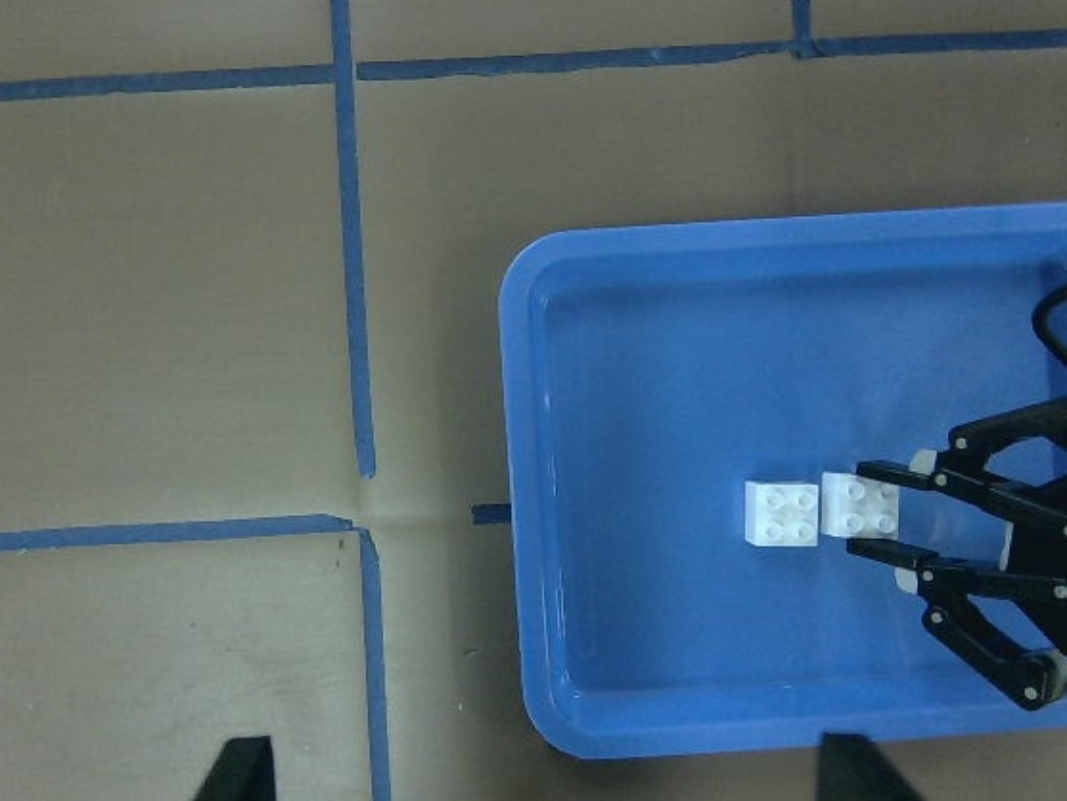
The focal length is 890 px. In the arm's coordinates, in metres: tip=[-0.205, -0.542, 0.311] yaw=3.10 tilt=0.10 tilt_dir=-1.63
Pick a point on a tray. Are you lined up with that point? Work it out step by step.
Tray: at (688, 363)
Spot straight below the gripper: (505, 530)
Error right in the image ≈ 0.099 m
Error up in the image ≈ 0.089 m
Image right, in the arm's axes = (cos(yaw), sin(yaw)) = (cos(3.10), sin(3.10)) = (-0.999, 0.042)
Image up, in the arm's axes = (-sin(yaw), cos(yaw)) = (-0.042, -0.999)
Move = error right × image right + error up × image up = 0.099 × (-0.999, 0.042) + 0.089 × (-0.042, -0.999) = (-0.103, -0.085) m
Goal = tip + move = (-0.205, -0.542) + (-0.103, -0.085) = (-0.308, -0.627) m
Length of the move = √((-0.103)² + (-0.085)²) = 0.134 m
Lined up (within 0.02 m)? 0.134 ≥ 0.02, so no
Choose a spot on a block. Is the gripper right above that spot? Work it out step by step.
Block: at (780, 508)
Spot straight below the gripper: (505, 530)
Error right in the image ≈ 0.142 m
Error up in the image ≈ 0.013 m
Image right, in the arm's axes = (cos(yaw), sin(yaw)) = (cos(3.10), sin(3.10)) = (-0.999, 0.042)
Image up, in the arm's axes = (-sin(yaw), cos(yaw)) = (-0.042, -0.999)
Move = error right × image right + error up × image up = 0.142 × (-0.999, 0.042) + 0.013 × (-0.042, -0.999) = (-0.142, -0.007) m
Goal = tip + move = (-0.205, -0.542) + (-0.142, -0.007) = (-0.347, -0.549) m
Length of the move = √((-0.142)² + (-0.007)²) = 0.142 m
Lined up (within 0.02 m)? 0.142 ≥ 0.02, so no
